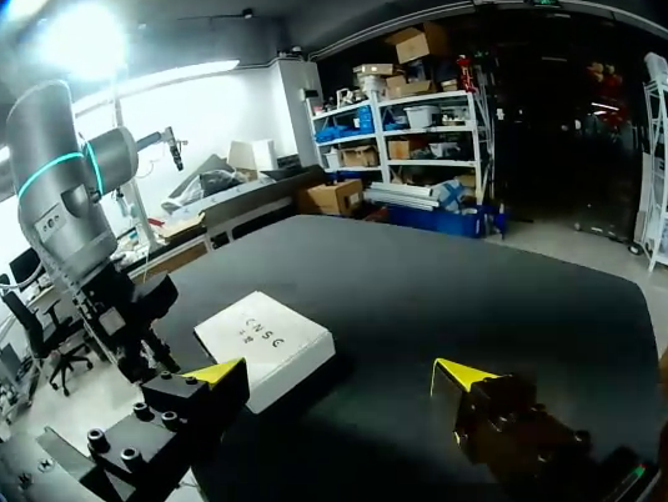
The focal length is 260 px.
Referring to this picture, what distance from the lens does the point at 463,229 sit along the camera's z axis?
2208 mm

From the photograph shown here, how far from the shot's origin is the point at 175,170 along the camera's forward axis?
272.2cm

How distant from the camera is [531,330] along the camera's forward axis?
297 millimetres

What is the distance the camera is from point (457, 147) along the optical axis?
2.422 meters

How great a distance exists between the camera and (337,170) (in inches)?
140.81

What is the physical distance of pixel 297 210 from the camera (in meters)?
2.507

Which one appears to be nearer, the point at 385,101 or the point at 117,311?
the point at 117,311

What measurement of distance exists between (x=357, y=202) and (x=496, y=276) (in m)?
2.043

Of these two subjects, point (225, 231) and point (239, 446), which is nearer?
point (239, 446)

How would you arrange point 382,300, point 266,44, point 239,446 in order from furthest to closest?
point 266,44 > point 382,300 > point 239,446

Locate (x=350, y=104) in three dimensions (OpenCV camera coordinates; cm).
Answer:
(20.5, -189.3, 300.8)

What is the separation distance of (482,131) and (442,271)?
2.554 metres

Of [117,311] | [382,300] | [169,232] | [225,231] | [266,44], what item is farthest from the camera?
[266,44]

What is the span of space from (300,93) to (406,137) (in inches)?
74.74

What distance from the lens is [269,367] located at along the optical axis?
295 millimetres

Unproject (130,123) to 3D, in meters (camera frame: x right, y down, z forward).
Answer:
(-2.467, -1.597, 2.193)

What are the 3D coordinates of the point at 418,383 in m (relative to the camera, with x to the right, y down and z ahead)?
(0.103, 0.160, 0.278)

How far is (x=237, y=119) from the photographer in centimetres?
317.5

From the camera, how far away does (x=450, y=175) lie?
2750mm

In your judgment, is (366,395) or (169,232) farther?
(169,232)

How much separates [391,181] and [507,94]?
195.2 centimetres

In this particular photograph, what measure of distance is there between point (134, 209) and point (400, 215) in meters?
2.389

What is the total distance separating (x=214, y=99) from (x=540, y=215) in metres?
4.519
